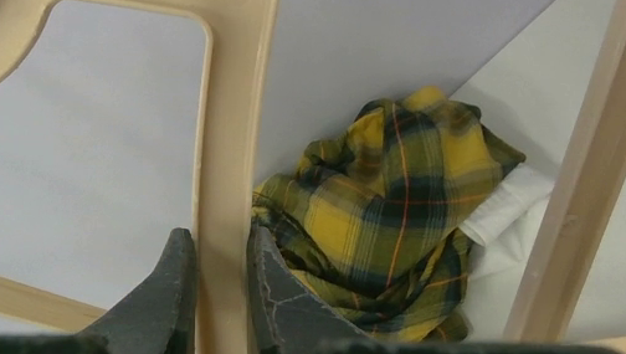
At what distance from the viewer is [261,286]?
0.326ft

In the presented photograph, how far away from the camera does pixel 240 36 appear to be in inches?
4.92

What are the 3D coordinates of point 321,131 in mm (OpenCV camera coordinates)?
(7, -54, 635)

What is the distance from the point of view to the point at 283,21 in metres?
0.533

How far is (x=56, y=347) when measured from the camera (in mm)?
33

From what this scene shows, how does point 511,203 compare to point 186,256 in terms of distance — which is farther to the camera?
point 511,203

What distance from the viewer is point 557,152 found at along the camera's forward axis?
0.578m

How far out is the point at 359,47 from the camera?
0.587 meters

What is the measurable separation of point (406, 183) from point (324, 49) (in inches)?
6.76

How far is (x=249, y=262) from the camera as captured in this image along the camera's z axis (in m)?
0.118

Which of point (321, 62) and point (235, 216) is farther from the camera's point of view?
point (321, 62)

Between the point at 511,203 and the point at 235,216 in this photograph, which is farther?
the point at 511,203

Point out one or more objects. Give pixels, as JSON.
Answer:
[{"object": "tan hanger", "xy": [226, 126]}]

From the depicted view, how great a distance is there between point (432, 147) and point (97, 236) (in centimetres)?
38.6

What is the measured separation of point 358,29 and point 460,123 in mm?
141

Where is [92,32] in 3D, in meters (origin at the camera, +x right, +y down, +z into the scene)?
(-0.201, -0.132, 0.465)

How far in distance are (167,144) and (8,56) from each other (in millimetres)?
458

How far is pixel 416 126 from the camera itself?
54.5cm
